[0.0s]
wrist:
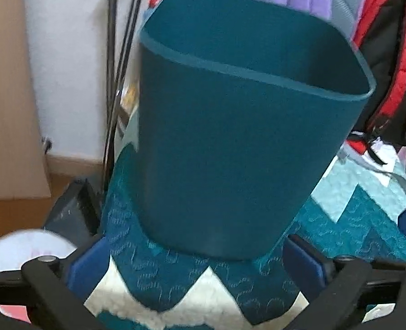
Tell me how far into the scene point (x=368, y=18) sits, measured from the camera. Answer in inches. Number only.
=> 22.2
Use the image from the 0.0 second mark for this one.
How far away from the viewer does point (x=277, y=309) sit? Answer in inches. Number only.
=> 16.9
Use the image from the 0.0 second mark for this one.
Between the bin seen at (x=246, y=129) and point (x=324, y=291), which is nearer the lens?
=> point (x=324, y=291)
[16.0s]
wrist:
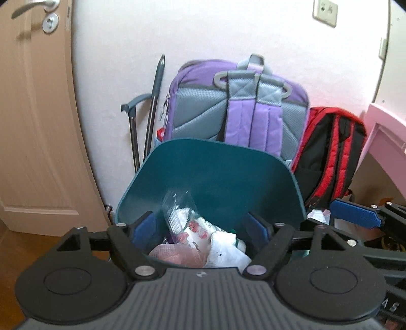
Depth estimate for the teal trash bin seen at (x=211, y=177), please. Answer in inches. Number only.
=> 14.5
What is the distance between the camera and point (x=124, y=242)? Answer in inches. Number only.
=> 3.1
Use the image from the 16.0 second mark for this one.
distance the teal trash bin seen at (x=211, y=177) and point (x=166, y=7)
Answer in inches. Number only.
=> 17.7
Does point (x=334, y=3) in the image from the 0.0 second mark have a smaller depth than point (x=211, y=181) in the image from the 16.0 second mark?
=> no
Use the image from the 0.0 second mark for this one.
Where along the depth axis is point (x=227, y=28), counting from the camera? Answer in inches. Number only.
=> 17.4
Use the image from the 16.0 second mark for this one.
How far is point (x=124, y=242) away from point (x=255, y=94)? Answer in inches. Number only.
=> 12.9
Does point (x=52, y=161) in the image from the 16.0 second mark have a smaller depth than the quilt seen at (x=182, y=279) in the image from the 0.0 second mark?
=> no
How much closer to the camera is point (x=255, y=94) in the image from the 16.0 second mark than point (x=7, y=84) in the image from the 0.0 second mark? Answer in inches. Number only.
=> 13.0
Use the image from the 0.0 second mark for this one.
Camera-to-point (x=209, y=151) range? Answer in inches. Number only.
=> 12.3
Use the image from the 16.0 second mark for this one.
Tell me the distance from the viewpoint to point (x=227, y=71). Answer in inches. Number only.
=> 12.0
